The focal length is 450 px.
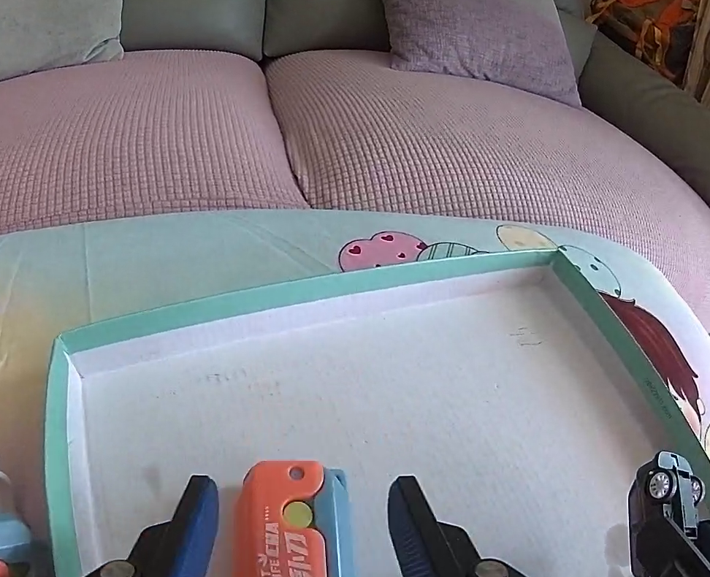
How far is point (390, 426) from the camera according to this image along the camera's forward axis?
0.19 meters

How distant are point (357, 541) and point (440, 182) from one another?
330 millimetres

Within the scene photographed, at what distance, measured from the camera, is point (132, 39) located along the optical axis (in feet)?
1.99

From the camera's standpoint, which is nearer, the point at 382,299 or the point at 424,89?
the point at 382,299

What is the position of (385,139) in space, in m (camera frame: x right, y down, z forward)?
(0.032, -0.149, 0.429)

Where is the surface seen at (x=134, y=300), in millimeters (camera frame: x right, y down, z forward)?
(-115, 3, 217)

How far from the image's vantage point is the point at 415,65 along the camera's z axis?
63.8 centimetres

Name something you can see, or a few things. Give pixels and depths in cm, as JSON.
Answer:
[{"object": "car", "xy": [667, 492], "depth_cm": 12.3}, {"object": "sofa", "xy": [288, 112], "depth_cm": 53.5}, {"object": "teal-rimmed tray", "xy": [61, 426], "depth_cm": 13.8}]

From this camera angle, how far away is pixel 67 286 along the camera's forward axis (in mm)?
216

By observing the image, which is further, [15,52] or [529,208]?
[15,52]

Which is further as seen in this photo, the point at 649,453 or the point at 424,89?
the point at 424,89

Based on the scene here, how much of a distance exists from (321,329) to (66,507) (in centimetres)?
14.3

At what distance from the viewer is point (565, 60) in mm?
725

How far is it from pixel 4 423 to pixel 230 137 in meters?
0.33

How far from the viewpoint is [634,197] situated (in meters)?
0.50

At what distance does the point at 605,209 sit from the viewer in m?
0.45

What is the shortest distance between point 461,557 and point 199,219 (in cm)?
25.9

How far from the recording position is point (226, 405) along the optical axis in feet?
0.60
